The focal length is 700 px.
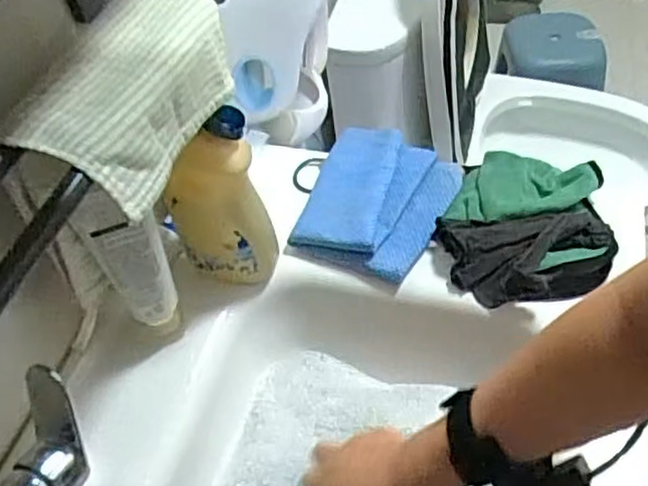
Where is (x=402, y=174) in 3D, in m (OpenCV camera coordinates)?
(0.077, -0.067, 0.677)

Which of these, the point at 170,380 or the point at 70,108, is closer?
the point at 70,108

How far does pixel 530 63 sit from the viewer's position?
1.510 m

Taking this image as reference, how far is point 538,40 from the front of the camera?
1.496 meters

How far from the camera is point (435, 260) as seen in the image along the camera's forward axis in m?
0.632

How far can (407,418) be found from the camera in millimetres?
628

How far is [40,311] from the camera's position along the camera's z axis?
1.725 ft

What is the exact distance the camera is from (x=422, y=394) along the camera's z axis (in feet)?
2.096

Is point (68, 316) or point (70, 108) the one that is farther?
point (68, 316)

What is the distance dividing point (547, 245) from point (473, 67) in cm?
57.6

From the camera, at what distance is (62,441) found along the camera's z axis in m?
0.485

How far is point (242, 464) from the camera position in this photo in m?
0.617

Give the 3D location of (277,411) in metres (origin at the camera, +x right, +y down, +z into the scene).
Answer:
(-0.040, 0.148, 0.638)

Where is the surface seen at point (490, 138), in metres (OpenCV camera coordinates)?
(0.329, -0.206, 1.353)

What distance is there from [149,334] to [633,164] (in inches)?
39.60

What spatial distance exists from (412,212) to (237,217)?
171 mm

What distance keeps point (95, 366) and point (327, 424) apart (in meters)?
0.201

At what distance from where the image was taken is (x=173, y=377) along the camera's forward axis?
2.042 feet

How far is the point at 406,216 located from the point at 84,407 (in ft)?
1.033

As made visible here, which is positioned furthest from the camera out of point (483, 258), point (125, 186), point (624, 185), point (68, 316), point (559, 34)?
point (559, 34)

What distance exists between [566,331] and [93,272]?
342 millimetres

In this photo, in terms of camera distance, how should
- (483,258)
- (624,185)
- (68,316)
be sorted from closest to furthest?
1. (68,316)
2. (483,258)
3. (624,185)

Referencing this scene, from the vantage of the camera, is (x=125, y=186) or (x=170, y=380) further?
(x=170, y=380)
